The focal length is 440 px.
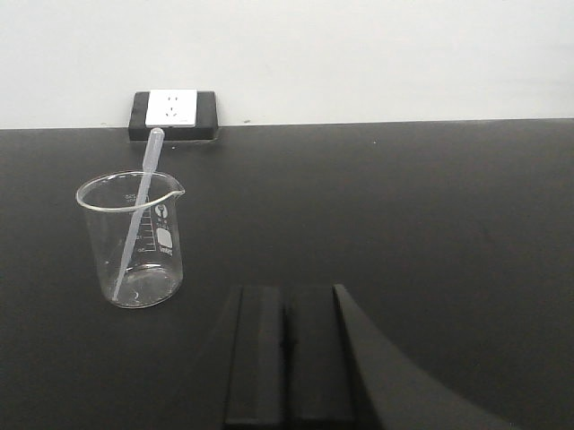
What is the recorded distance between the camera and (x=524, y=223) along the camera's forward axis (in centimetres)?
50.1

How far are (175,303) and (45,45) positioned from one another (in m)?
0.650

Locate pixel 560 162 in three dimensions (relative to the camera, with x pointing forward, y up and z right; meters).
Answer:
(0.673, 0.057, 0.415)

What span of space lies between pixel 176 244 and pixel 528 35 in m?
0.795

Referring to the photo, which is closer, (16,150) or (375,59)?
(16,150)

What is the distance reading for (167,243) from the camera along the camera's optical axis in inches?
14.32

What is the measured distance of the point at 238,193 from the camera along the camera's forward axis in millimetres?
580

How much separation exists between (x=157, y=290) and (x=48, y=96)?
0.635 m

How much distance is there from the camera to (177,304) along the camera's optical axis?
0.374m

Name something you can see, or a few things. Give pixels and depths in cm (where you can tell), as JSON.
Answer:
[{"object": "wall socket", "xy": [172, 107], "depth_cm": 80.8}, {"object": "pipette", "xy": [137, 215], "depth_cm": 33.4}, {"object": "beaker", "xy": [163, 255]}]

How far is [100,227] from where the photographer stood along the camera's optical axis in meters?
0.337

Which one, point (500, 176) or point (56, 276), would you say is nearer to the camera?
point (56, 276)

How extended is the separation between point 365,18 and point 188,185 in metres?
0.460

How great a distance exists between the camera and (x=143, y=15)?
2.559ft

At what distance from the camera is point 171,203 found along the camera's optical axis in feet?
1.182

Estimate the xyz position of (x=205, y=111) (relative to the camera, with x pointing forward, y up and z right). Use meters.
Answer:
(0.815, 0.164, -0.148)

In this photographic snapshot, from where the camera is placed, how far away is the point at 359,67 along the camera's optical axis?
841 mm

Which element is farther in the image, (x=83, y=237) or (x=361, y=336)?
(x=83, y=237)
